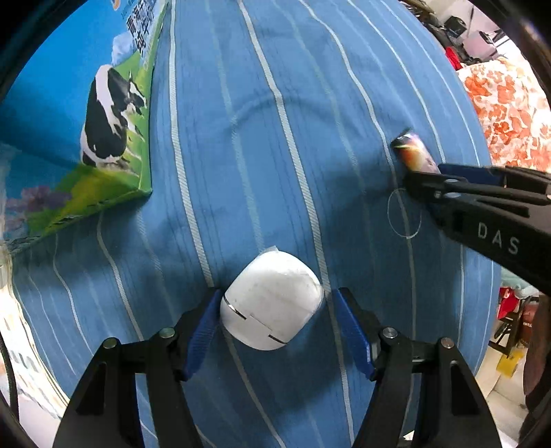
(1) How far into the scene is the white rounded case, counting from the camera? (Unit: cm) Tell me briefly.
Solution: Estimated at 9.6 cm.
